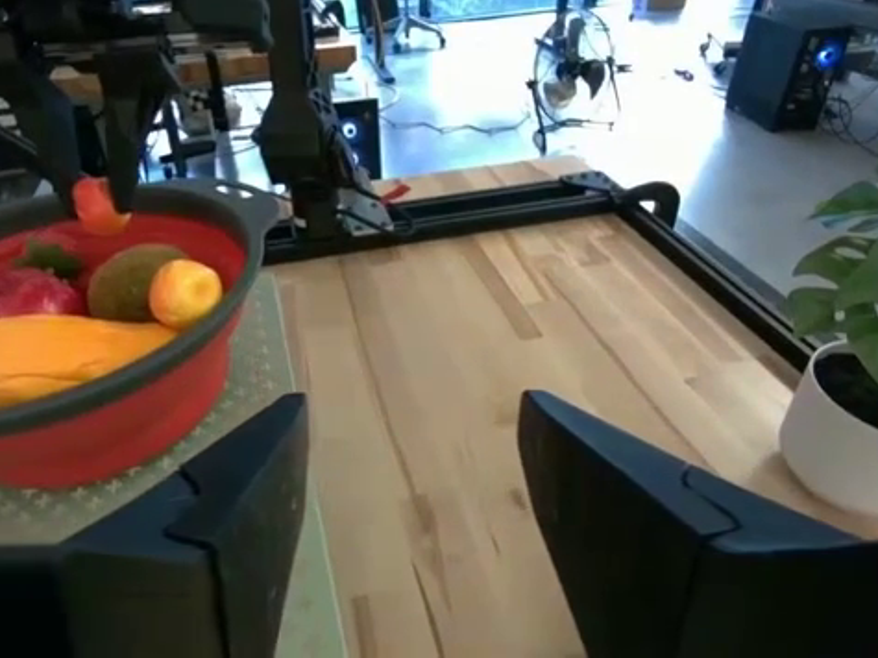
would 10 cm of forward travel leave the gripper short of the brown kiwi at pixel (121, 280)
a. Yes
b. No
a
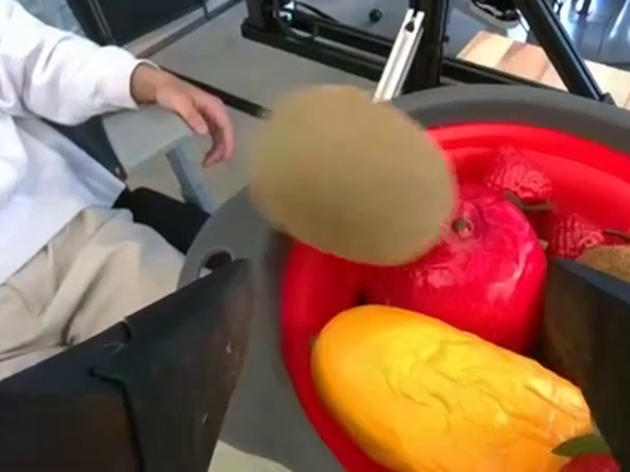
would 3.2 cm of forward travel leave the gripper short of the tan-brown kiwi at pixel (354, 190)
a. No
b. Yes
b
